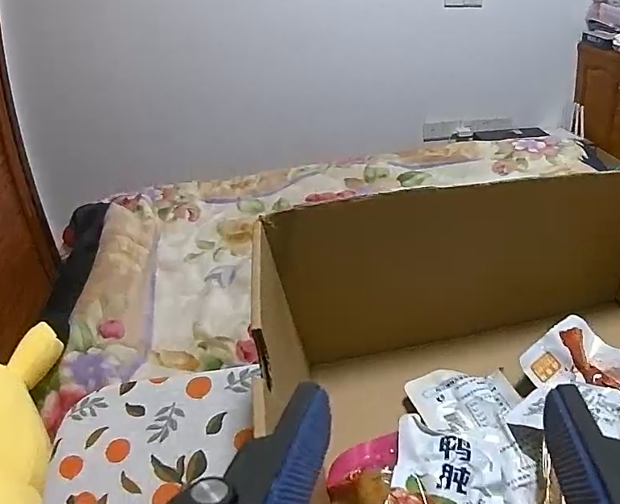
The spot at (297, 136) is at a depth of 2.06 metres.
Checking the floral quilt at (280, 191) against the open cardboard box at (466, 247), the farther from the camera turns out to be the floral quilt.
Measured from the camera, the spot at (27, 305) is 0.97 metres away.
Straight-line distance, the spot at (81, 72) to the floral quilt at (280, 191): 1.17 metres.
